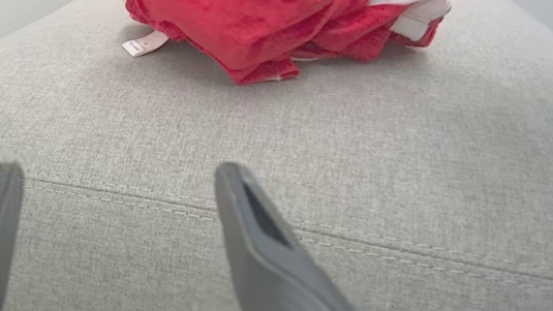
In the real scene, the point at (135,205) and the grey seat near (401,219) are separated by twelve centimetres, point to point.
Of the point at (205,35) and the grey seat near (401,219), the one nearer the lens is the grey seat near (401,219).
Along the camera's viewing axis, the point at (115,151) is twenty-six centimetres out.
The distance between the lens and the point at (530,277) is twenty-five centimetres.
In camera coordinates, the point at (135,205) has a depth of twenty-five centimetres.
